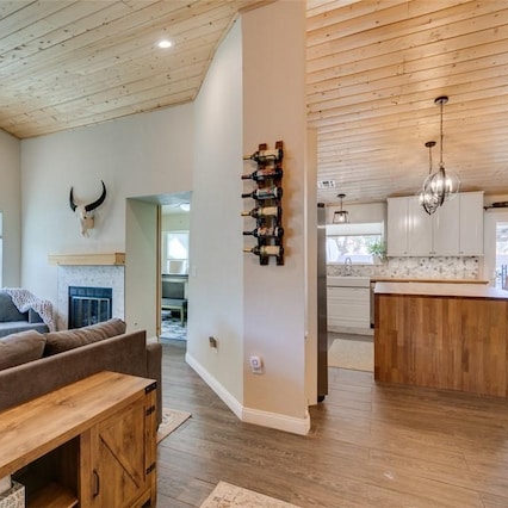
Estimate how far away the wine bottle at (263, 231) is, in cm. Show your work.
Edges: (243, 232), (283, 232)
Real size ≈ 30.1 cm
Apparent size = 283 - 243 = 40 px
Focal length ≈ 340 px
Distance = focal length × real size / apparent size = 340 × 30.1 / 40 = 255.8 cm
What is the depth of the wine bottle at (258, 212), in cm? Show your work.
Edges: (241, 212), (280, 211)
Real size ≈ 29.5 cm
Apparent size = √((280 - 241)² + (212 - 211)²) = 39 px
Distance = focal length × real size / apparent size = 340 × 29.5 / 39 = 257.2 cm
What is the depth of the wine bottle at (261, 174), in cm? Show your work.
Edges: (241, 176), (282, 172)
Real size ≈ 30.5 cm
Apparent size = √((282 - 241)² + (176 - 172)²) = 41 px
Distance = focal length × real size / apparent size = 340 × 30.5 / 41 = 252.9 cm
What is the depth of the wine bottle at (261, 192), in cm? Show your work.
Edges: (241, 196), (282, 192)
Real size ≈ 30.3 cm
Apparent size = √((282 - 241)² + (196 - 192)²) = 41 px
Distance = focal length × real size / apparent size = 340 × 30.3 / 41 = 251.3 cm
